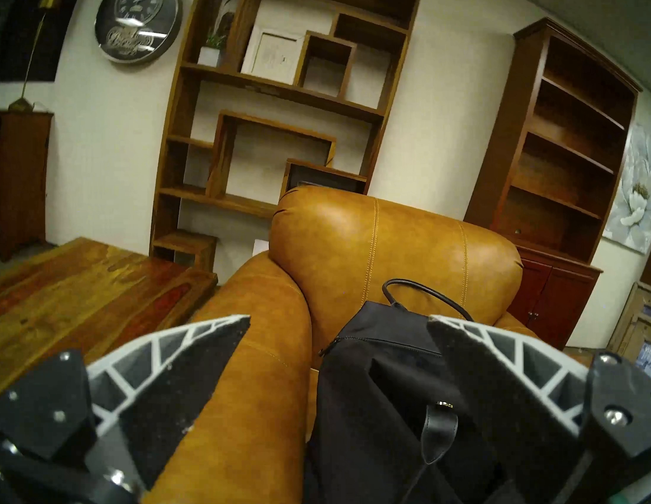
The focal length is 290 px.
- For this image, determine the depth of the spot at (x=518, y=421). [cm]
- 6.4 cm
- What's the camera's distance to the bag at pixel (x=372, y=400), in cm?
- 32.7 cm
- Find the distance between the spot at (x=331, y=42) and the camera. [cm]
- 130.9 cm
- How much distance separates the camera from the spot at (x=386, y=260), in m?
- 0.779 m
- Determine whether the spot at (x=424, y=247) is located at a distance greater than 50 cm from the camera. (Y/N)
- Y
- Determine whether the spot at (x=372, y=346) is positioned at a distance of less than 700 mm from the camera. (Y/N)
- Y
